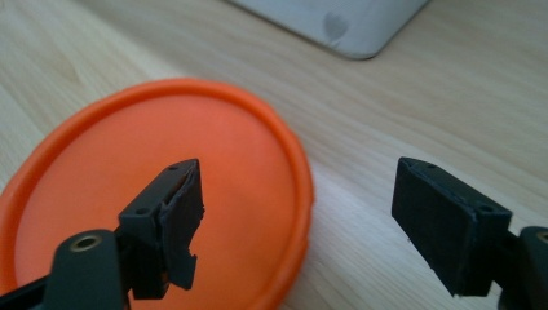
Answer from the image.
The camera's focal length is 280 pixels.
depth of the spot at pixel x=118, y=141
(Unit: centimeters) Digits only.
16.9
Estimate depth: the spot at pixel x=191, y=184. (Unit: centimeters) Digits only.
8.4
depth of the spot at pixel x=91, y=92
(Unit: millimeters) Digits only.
198
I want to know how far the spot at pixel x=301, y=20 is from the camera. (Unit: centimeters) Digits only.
20.5
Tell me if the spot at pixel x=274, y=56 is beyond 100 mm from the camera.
Yes.
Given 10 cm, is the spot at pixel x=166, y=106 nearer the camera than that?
No.
